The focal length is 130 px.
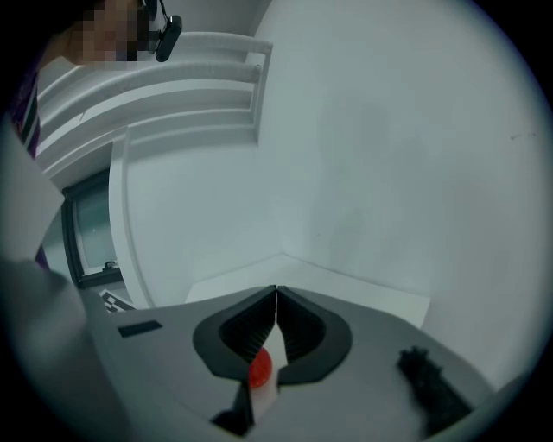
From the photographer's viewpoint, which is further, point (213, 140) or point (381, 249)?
point (213, 140)

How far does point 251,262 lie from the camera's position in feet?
2.679

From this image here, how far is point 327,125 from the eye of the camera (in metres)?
0.372

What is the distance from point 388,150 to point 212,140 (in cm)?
96.0

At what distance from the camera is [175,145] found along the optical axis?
65.5 cm

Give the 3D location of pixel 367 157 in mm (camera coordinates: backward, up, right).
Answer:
(-292, 169, 244)

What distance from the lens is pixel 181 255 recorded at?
0.650m

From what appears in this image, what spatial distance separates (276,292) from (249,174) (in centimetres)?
86.7

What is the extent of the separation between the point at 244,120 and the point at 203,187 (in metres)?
0.630

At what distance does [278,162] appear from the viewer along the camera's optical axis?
0.692 m

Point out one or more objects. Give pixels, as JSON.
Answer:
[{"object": "apple", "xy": [261, 369]}]

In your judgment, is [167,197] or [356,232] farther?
[167,197]

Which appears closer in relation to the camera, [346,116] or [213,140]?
[346,116]

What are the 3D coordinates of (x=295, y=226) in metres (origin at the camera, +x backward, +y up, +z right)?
(-0.676, -0.034, 0.092)

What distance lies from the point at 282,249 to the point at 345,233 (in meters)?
0.503

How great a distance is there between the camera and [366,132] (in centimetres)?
27.0

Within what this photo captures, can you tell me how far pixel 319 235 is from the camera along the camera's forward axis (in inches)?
20.83

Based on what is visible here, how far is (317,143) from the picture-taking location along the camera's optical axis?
0.431 meters
